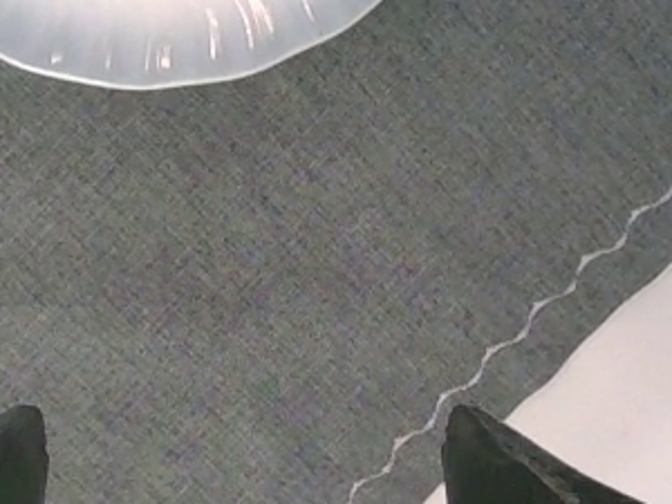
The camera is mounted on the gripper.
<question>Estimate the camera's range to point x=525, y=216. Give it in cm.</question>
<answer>~31.0 cm</answer>
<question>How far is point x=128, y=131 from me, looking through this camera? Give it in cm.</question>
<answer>~28.6 cm</answer>
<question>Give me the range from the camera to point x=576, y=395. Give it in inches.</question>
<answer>~12.7 in</answer>
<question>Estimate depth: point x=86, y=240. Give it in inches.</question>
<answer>~11.3 in</answer>
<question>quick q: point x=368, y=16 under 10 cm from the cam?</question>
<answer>no</answer>
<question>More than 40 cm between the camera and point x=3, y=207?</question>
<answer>no</answer>
